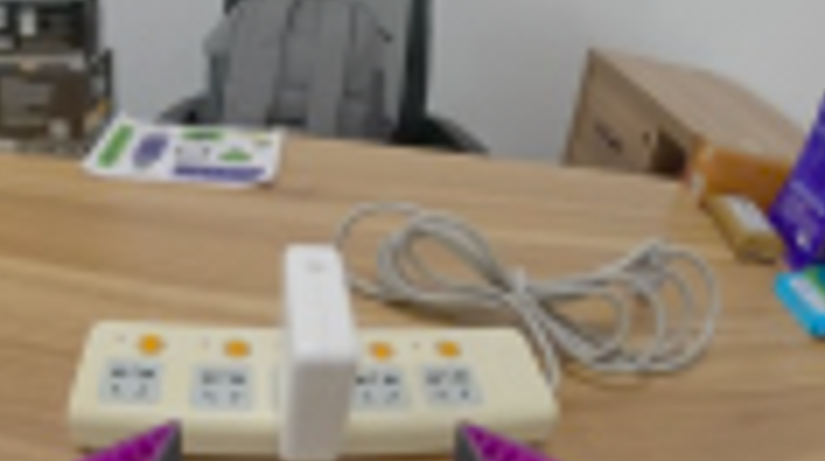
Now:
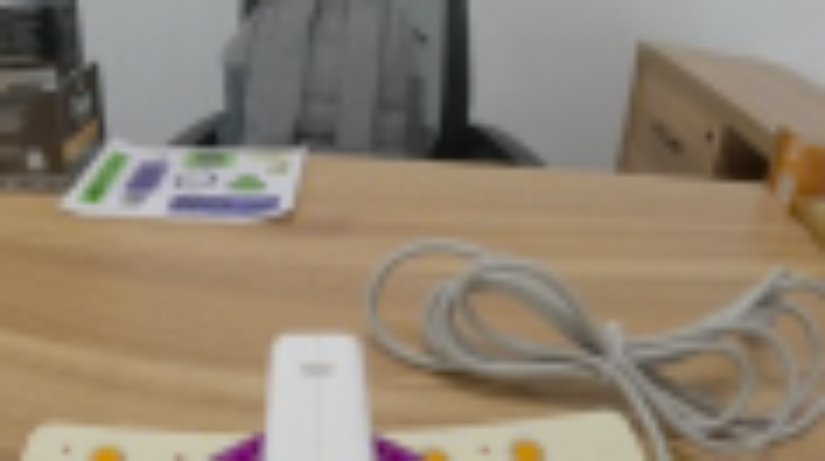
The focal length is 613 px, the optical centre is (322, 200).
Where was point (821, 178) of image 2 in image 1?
[730, 178]
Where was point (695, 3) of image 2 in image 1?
[649, 14]
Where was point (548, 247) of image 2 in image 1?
[479, 218]
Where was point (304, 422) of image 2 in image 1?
[308, 280]
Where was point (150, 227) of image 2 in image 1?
[158, 187]
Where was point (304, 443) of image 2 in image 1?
[309, 289]
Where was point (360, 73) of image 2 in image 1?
[329, 65]
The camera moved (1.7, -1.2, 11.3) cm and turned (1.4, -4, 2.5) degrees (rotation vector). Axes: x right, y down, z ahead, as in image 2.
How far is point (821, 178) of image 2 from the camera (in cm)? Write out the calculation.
Match in image 1: (730, 178)
Lens distortion: too large to triangulate
Depth by eye ≈ 47.2 cm
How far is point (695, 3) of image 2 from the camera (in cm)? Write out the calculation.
Match in image 1: (649, 14)
Lens distortion: too large to triangulate
Depth by eye ≈ 145.2 cm
